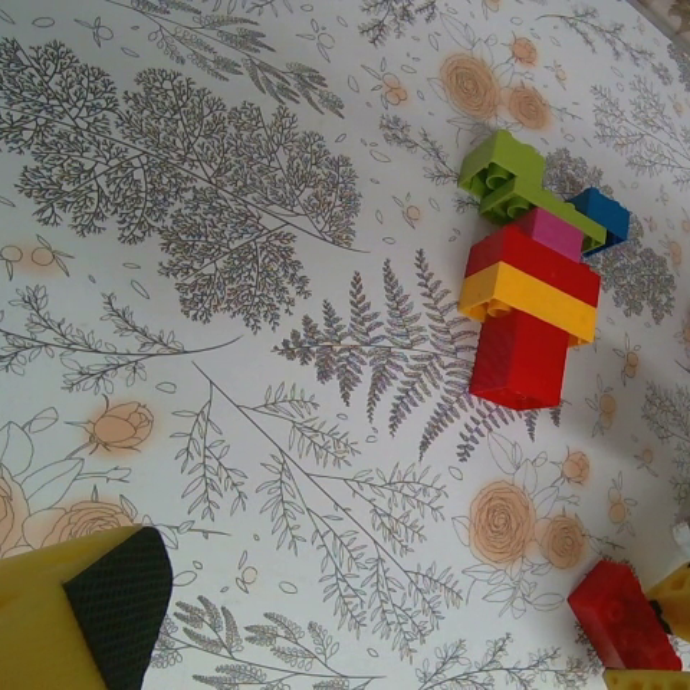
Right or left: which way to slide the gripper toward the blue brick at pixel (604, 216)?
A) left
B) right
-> B
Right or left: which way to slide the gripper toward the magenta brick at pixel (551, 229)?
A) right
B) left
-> A
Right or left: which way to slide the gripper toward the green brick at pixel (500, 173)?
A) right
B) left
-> A
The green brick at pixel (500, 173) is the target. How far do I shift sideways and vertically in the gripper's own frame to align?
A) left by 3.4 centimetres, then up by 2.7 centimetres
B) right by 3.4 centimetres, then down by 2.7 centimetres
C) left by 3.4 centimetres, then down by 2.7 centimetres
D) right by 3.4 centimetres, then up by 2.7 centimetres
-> D
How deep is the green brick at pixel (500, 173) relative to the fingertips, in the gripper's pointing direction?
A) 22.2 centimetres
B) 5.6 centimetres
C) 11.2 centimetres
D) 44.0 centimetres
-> A
